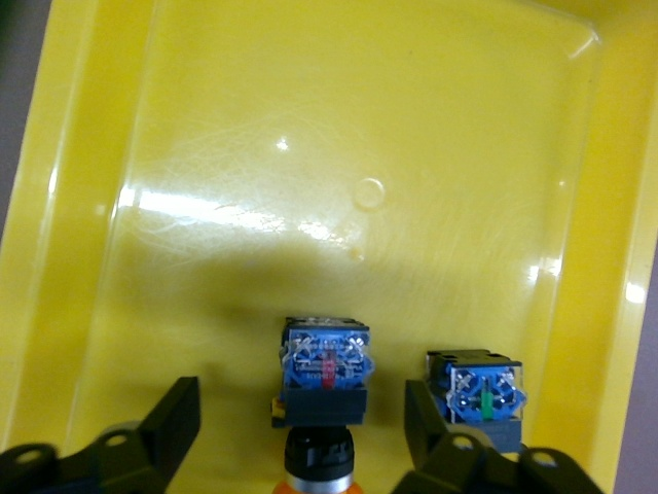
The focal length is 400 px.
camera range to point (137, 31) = 16 centimeters.
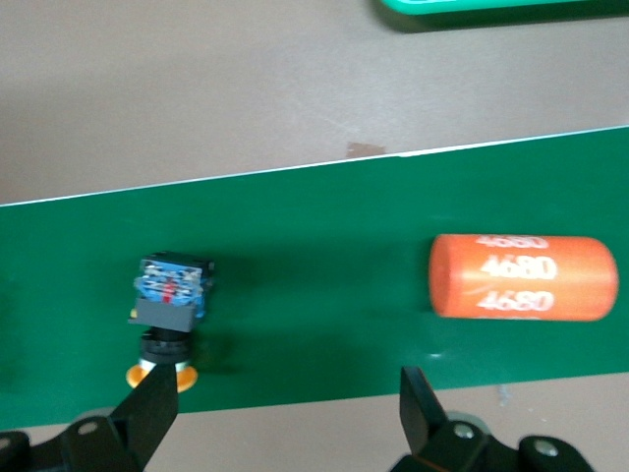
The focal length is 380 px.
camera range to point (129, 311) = 24 centimeters.
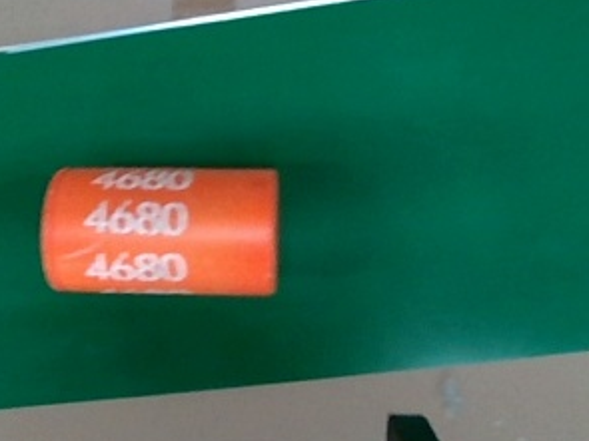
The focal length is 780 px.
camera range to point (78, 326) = 31 centimeters.
